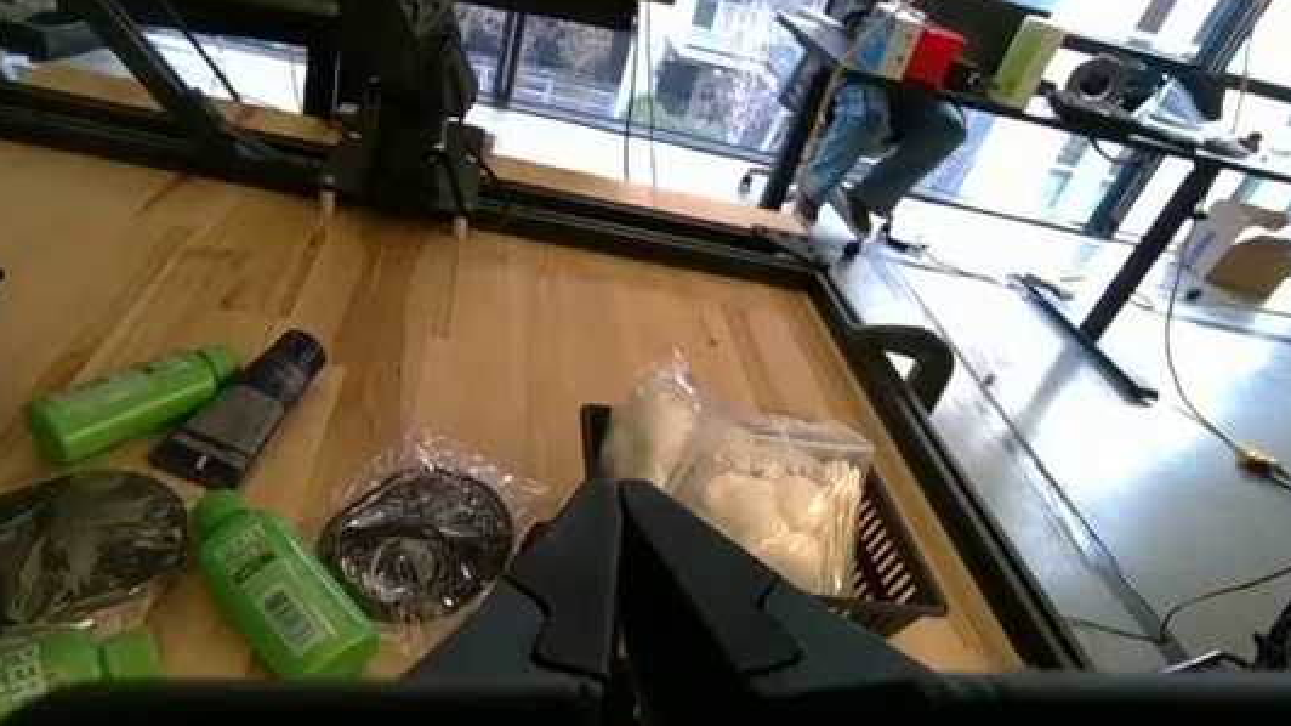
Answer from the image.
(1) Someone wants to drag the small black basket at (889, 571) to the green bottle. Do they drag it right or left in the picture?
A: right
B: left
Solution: B
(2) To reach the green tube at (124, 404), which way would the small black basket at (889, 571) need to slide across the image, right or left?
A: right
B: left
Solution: B
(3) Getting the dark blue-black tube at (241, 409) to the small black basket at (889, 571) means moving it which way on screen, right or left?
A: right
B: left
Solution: A
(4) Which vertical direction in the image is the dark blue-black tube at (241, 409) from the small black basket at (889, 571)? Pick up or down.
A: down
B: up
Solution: B
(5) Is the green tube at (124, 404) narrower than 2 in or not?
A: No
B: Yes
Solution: B
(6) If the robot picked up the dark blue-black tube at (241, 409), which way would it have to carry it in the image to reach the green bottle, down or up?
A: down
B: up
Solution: A
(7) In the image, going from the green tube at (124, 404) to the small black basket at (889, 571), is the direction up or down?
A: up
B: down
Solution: B
